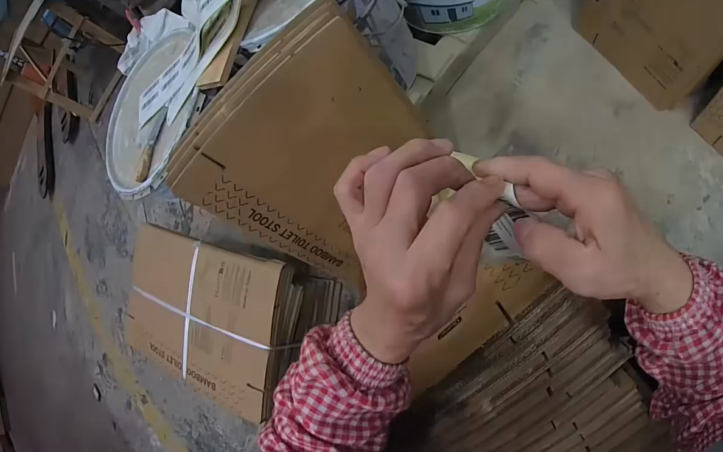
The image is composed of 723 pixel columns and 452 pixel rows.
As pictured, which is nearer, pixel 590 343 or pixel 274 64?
pixel 590 343

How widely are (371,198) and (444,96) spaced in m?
0.70

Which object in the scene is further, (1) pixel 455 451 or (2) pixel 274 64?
(2) pixel 274 64

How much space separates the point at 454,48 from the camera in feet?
2.42

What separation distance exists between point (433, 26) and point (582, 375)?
73.1 centimetres

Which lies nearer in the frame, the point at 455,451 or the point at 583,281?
the point at 583,281

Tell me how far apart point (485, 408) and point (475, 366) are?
0.04m

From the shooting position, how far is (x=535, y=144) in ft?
2.43

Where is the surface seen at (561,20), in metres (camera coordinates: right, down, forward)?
(0.473, -0.533, 0.744)

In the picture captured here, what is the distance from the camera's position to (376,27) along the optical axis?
557 mm

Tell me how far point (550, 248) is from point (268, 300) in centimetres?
57.0

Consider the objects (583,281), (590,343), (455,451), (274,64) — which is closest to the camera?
(583,281)

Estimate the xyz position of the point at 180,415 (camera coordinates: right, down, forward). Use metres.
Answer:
(-0.655, 0.612, 1.046)

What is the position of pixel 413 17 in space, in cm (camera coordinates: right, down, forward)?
(9.2, -46.2, 73.3)

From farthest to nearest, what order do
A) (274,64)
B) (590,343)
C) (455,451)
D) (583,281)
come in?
(274,64)
(455,451)
(590,343)
(583,281)

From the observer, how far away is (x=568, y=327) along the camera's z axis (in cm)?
29.7

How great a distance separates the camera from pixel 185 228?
44.80 inches

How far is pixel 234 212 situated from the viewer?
552 millimetres

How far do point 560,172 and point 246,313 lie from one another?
2.059 feet

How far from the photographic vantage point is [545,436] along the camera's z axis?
28.8cm

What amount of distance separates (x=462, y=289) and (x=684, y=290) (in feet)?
0.46

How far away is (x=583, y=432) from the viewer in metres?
0.28

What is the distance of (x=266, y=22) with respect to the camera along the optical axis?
48.8cm
